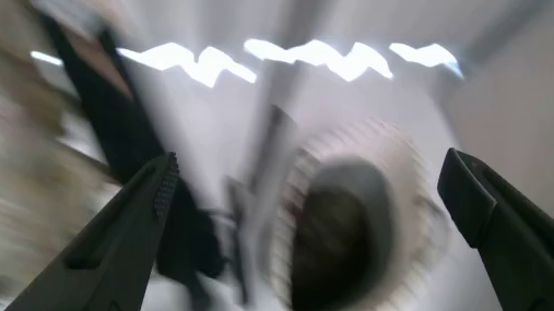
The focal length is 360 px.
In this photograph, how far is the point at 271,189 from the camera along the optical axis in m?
1.23

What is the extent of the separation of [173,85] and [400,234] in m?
0.94

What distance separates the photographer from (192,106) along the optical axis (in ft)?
4.24

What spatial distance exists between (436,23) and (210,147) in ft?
3.47

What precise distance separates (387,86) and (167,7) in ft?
3.01

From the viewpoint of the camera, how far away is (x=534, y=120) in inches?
46.09

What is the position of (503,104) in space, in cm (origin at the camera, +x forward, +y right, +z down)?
(127.1, 82.6, -18.8)

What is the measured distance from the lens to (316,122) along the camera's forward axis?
54.02 inches

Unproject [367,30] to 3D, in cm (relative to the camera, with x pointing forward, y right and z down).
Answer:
(140.9, 36.0, -49.9)

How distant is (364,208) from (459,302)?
497 millimetres

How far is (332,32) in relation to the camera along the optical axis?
4.669 ft

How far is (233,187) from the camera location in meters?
1.20

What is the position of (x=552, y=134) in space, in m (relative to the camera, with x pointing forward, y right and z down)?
(1.125, 0.899, -0.068)

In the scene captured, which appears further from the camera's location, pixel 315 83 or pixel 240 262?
pixel 315 83

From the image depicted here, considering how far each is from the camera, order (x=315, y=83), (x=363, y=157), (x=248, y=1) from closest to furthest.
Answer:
1. (x=363, y=157)
2. (x=248, y=1)
3. (x=315, y=83)

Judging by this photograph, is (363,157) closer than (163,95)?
Yes

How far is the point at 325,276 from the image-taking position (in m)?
1.10

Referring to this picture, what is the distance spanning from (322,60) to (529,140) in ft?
2.69

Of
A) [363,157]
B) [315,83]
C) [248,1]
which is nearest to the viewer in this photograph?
[363,157]

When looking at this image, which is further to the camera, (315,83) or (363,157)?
(315,83)

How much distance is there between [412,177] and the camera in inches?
32.72

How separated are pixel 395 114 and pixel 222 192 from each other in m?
0.78

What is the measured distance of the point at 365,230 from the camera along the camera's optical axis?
1.07 metres
